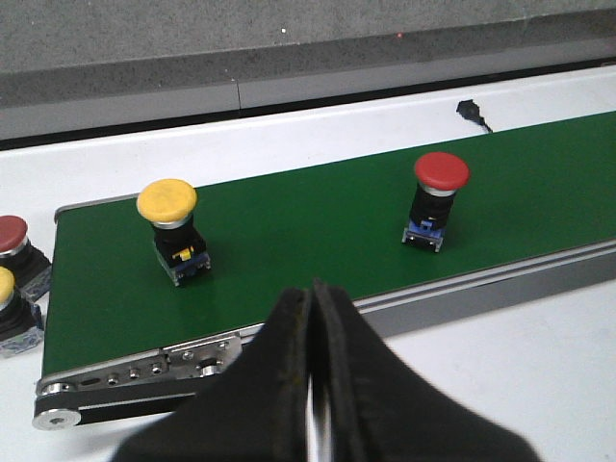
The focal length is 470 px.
Which is at less depth: the point at [594, 66] or the point at [393, 27]?
=> The point at [393, 27].
the point at [275, 186] further from lens than the point at [296, 77]
True or false?
=> False.
Judging by depth only, is the point at [529, 165] nearer to the viewer than the point at [413, 420]? True or false?
=> False.
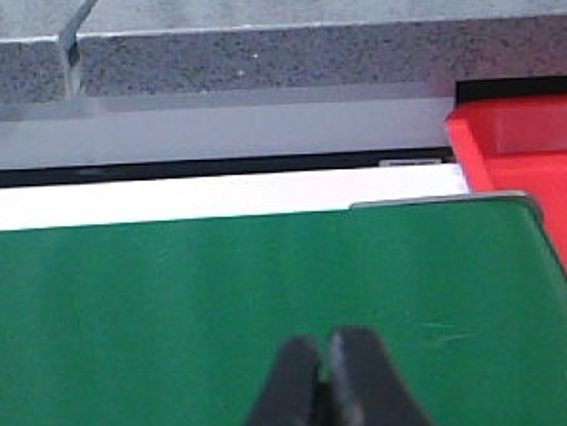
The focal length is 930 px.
Which is at less depth: the point at [183, 347] or the point at [417, 107]?
=> The point at [183, 347].
the point at [486, 162] further from lens than the point at [132, 309]
True or false?
=> True.
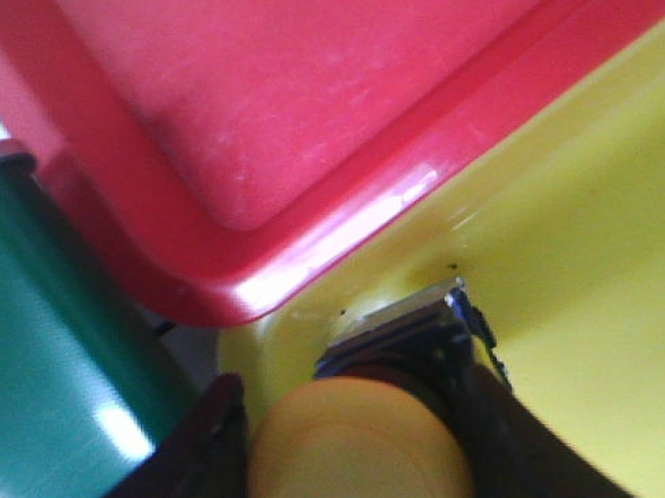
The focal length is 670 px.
Which is at less depth: the point at [394, 475] or the point at [480, 34]?
=> The point at [394, 475].
the point at [311, 315] further from lens than the point at [40, 452]
True or false?
=> True.
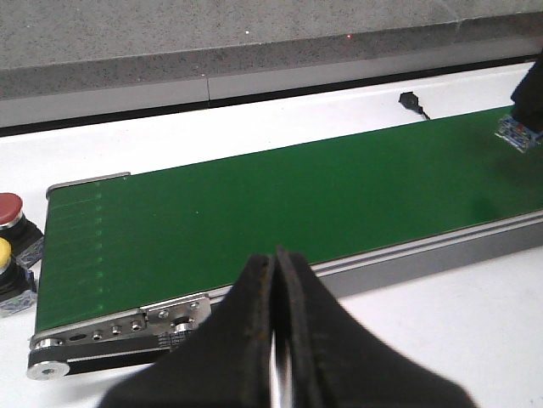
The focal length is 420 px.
Which is at less depth: the point at [71, 107] or the point at [51, 365]?
=> The point at [51, 365].
the point at [433, 83] further from lens than the point at [226, 181]
True or false?
=> True.
